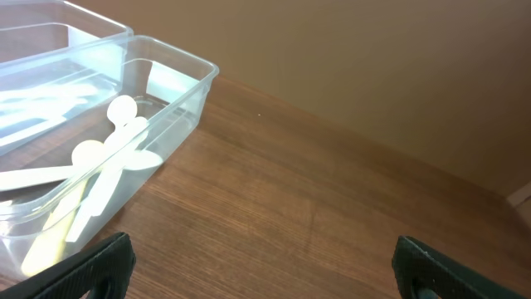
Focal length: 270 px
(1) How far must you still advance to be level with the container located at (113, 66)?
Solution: approximately 31.1 centimeters
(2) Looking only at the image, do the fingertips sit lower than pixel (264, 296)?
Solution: no
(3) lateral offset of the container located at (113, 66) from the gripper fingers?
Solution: left by 21.0 centimeters
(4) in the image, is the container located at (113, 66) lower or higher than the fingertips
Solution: higher
